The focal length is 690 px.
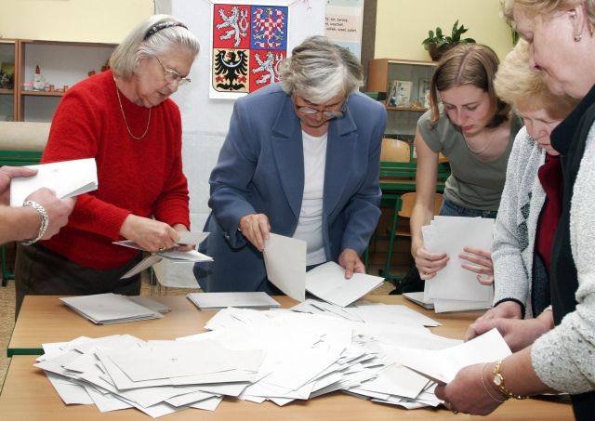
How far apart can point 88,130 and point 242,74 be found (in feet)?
5.62

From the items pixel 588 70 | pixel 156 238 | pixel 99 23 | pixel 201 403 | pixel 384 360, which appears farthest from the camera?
pixel 99 23

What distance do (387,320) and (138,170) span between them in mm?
989

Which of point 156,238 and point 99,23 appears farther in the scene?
point 99,23

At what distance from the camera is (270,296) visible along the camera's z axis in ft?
7.84

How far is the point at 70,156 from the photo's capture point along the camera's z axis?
2.16 meters

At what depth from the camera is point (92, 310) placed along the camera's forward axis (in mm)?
2023

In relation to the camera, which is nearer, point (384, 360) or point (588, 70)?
point (588, 70)

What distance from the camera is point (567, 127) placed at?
3.97 feet

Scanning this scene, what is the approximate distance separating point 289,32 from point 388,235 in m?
3.45

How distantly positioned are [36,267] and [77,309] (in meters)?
0.45

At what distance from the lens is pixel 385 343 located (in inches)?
73.1

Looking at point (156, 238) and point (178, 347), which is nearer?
point (178, 347)

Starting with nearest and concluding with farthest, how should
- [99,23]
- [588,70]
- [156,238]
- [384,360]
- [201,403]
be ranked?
[588,70]
[201,403]
[384,360]
[156,238]
[99,23]

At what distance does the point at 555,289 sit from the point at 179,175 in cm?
165

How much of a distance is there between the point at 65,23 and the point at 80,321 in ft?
18.1

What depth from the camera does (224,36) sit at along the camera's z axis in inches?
146

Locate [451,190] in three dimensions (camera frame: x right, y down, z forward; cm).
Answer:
(63, -8, 282)

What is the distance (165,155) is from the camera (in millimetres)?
2473

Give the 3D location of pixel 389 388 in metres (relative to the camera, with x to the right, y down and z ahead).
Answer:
(0.21, 0.41, 1.59)

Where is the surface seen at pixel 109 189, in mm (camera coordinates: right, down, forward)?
(-638, -72, 2328)

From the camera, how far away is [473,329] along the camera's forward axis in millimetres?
1755

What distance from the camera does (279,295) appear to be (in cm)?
257
